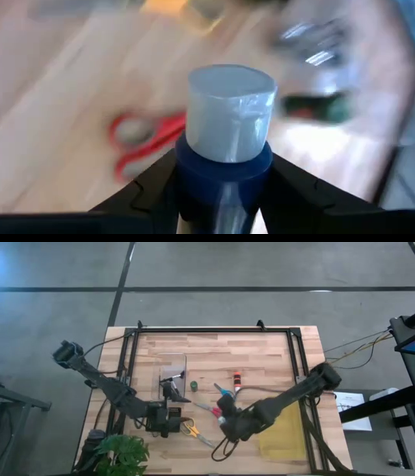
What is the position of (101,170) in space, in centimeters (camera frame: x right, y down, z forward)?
(-10.0, 5.1, 23.4)

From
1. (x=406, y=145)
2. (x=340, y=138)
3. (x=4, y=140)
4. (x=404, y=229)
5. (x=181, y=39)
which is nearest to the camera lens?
(x=404, y=229)

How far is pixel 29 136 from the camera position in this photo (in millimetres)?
201

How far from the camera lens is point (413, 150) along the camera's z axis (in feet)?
1.93

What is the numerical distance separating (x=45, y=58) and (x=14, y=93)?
37mm

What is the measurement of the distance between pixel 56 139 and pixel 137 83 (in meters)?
0.09

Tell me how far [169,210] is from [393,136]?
62.0 cm

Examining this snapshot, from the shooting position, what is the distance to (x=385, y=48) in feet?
1.63

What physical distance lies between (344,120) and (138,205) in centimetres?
26.4

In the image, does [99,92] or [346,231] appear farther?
[99,92]

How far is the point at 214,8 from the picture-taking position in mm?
281

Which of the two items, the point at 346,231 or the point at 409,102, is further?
the point at 409,102

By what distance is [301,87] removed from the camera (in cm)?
37.5

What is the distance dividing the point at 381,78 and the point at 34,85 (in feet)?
1.86

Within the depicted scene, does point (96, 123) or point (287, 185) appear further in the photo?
point (96, 123)

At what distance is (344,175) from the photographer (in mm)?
455

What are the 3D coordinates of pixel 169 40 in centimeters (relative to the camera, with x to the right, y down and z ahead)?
(-3.9, -7.9, 25.9)

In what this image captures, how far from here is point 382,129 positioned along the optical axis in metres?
0.52

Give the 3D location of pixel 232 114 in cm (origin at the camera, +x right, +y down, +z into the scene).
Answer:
(0.7, -0.1, 7.2)

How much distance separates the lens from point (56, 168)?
0.700ft

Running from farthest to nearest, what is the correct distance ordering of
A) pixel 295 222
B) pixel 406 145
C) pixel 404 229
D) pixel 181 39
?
pixel 406 145, pixel 181 39, pixel 295 222, pixel 404 229

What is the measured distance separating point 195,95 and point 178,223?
50 mm

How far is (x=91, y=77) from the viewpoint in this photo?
0.22 metres
